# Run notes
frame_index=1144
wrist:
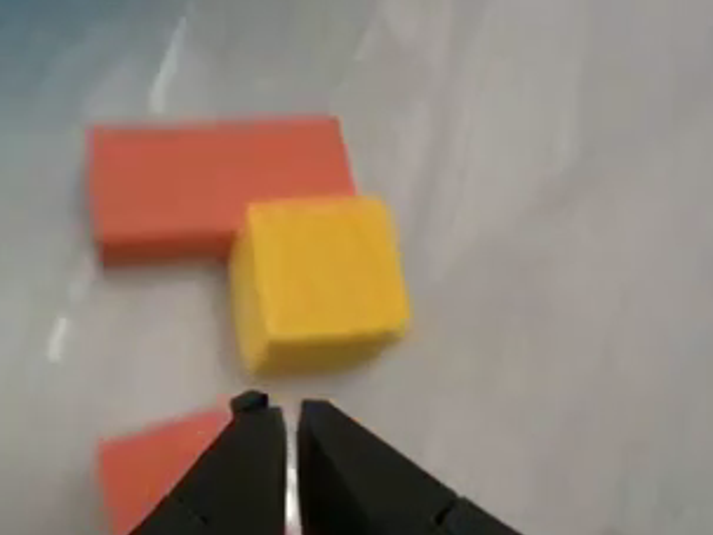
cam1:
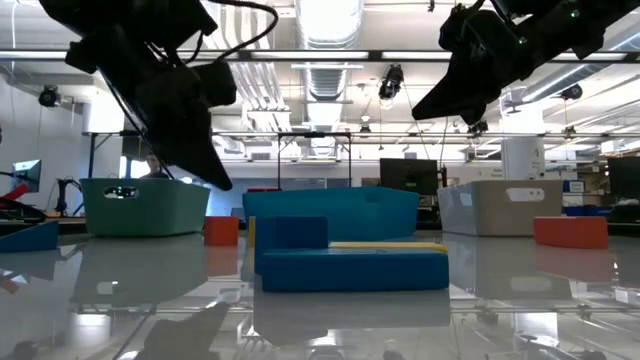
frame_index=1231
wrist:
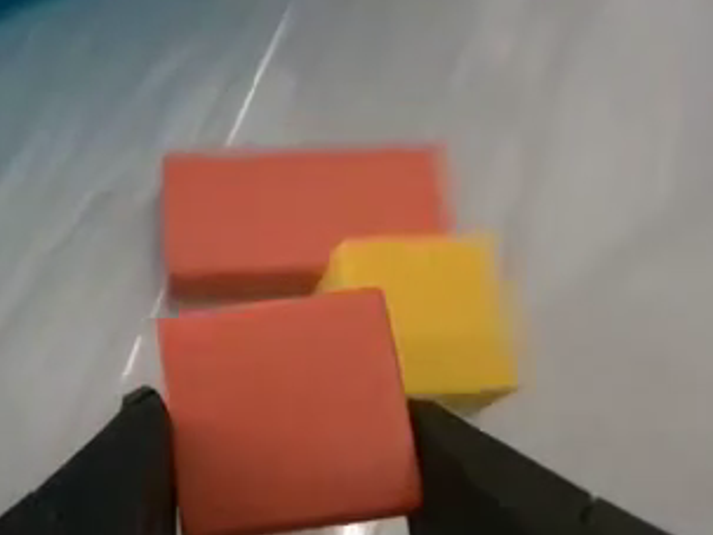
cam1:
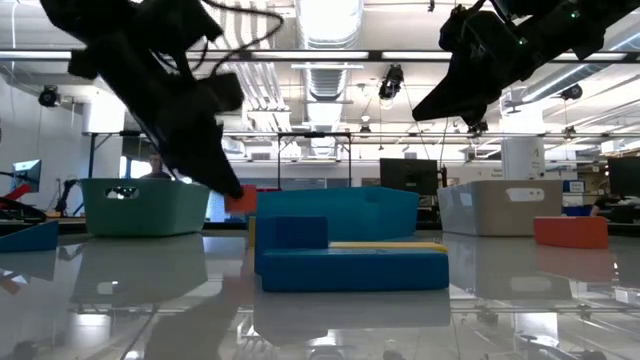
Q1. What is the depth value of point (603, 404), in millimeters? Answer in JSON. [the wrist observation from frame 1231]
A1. {"value_mm": 179}

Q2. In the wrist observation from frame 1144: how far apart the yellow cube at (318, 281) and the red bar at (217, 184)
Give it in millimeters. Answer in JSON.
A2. {"value_mm": 37}

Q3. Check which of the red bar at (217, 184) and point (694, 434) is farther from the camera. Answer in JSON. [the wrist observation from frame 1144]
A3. {"value": "point (694, 434)"}

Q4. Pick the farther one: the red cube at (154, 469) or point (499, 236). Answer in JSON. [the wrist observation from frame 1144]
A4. {"value": "point (499, 236)"}

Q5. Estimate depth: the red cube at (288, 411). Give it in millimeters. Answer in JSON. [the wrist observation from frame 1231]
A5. {"value_mm": 98}

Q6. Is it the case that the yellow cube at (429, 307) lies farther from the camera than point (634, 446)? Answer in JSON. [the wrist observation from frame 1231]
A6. {"value": false}

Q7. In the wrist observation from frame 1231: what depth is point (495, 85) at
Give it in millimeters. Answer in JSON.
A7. {"value_mm": 207}

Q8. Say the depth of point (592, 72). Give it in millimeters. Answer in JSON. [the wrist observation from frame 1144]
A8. {"value_mm": 239}

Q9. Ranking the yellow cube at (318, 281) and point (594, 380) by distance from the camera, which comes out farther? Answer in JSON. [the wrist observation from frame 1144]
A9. {"value": "point (594, 380)"}

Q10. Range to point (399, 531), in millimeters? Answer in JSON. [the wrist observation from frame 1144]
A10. {"value_mm": 68}

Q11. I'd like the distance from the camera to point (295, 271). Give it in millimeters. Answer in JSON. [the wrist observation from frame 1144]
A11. {"value_mm": 155}

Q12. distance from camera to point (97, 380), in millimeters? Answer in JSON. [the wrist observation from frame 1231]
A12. {"value_mm": 156}

